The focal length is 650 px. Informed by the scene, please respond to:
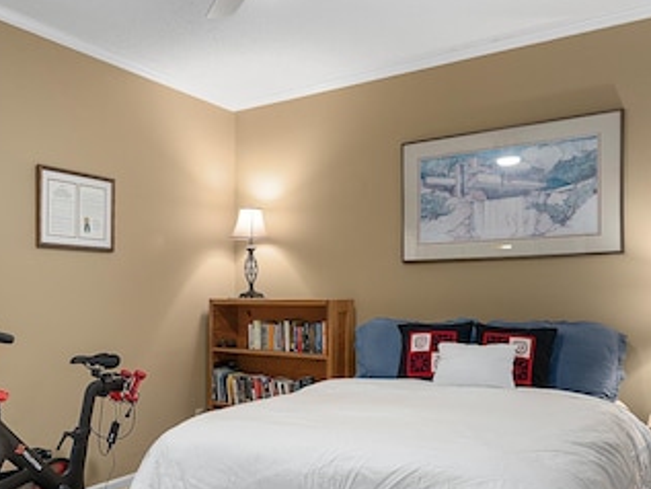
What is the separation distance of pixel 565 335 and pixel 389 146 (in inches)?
64.8

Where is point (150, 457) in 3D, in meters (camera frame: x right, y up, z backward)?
(-0.65, -0.79, -2.32)

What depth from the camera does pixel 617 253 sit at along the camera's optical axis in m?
3.71

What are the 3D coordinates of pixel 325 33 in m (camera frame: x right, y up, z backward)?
(-0.02, 1.19, -3.85)

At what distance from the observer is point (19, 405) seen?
10.7 feet

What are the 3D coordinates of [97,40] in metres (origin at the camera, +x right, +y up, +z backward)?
(-1.34, 1.19, -3.76)

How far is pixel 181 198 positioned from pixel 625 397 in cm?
295

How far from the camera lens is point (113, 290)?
3.93m

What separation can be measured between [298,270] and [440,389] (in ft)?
5.67

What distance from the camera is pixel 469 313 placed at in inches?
160

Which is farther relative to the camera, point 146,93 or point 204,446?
point 146,93

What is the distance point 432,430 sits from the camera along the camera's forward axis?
2.25 metres

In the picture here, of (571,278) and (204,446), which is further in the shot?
(571,278)

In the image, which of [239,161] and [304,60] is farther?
[239,161]

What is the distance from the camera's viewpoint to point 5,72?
332cm

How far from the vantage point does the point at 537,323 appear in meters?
3.65

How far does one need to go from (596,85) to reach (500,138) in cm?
54

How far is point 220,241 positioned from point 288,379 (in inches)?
45.9

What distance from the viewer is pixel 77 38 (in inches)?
146

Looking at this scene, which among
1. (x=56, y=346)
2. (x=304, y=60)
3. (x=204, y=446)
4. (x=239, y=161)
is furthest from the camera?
(x=239, y=161)

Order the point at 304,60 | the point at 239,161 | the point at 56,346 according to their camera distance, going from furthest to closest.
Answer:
the point at 239,161
the point at 304,60
the point at 56,346

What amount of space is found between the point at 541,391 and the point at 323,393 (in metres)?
1.03

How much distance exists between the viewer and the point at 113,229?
155 inches
